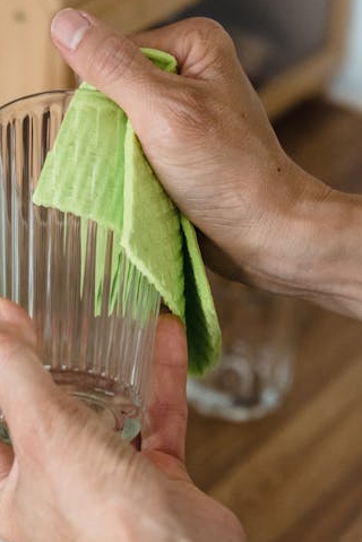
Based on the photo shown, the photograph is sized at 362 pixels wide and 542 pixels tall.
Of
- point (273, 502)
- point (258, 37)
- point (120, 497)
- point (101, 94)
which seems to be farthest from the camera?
point (258, 37)

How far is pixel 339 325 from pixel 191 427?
20cm

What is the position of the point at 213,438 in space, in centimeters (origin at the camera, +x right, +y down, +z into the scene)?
(2, 12, 102)

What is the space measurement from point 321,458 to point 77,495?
48 cm

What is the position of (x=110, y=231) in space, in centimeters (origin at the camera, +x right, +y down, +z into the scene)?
(-3, -2, 70)

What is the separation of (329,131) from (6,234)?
0.80 meters

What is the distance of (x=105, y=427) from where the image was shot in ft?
1.87

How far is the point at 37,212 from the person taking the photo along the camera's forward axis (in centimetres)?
72

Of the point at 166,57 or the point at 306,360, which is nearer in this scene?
the point at 166,57

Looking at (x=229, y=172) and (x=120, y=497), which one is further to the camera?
(x=229, y=172)

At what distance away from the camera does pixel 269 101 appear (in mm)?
1414

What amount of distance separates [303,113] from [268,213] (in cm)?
78

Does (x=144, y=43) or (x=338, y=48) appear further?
(x=338, y=48)

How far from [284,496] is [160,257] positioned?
0.35 meters

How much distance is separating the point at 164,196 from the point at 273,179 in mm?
70

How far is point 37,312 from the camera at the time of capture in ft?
2.43

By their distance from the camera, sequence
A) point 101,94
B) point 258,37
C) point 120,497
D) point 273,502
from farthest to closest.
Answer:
point 258,37, point 273,502, point 101,94, point 120,497

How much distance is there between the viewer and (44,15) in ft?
3.38

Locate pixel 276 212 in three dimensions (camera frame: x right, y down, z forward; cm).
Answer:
(5, -3, 74)

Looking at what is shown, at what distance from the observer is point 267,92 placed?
1.41 meters

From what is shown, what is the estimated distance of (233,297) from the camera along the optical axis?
1024mm

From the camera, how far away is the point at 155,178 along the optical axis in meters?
0.69

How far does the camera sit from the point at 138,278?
0.68 meters
